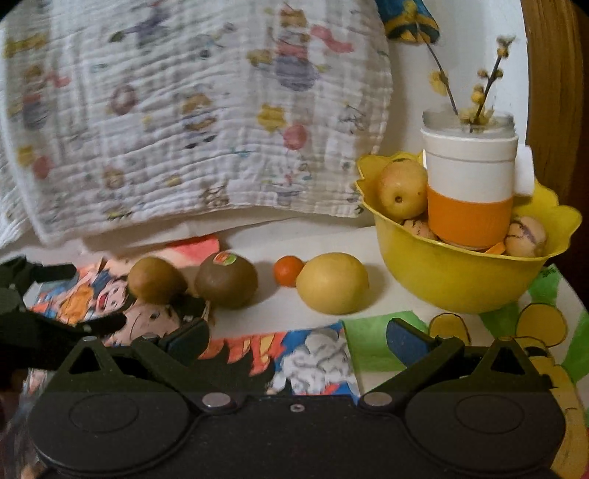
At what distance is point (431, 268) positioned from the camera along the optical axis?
0.185 metres

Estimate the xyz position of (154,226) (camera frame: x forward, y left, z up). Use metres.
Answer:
(0.313, 0.182, 0.035)

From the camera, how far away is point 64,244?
1.092 feet

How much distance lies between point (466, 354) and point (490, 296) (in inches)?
5.41

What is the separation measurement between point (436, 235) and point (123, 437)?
0.835 ft

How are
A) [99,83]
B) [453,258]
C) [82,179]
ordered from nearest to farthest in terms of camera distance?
1. [453,258]
2. [99,83]
3. [82,179]

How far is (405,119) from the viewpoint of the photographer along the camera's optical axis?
27.0 centimetres

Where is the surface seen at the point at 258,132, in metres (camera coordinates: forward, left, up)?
(0.251, 0.039, 0.120)

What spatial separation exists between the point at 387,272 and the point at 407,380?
0.760 ft

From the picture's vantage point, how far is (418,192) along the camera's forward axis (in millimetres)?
225

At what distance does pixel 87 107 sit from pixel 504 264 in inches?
16.14

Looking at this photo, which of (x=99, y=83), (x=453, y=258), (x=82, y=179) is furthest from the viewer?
(x=82, y=179)

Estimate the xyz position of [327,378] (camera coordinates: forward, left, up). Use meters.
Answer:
(0.196, -0.023, -0.096)

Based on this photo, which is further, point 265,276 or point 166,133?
point 265,276

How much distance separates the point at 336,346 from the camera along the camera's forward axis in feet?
0.717

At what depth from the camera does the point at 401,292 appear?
0.257 m

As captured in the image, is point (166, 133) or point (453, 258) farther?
point (166, 133)

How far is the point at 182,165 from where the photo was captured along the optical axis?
268mm

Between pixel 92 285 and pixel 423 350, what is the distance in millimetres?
429

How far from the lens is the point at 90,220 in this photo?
0.265m

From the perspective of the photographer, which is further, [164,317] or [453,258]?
[164,317]

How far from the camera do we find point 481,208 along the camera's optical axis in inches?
6.76

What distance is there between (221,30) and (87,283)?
38.8cm
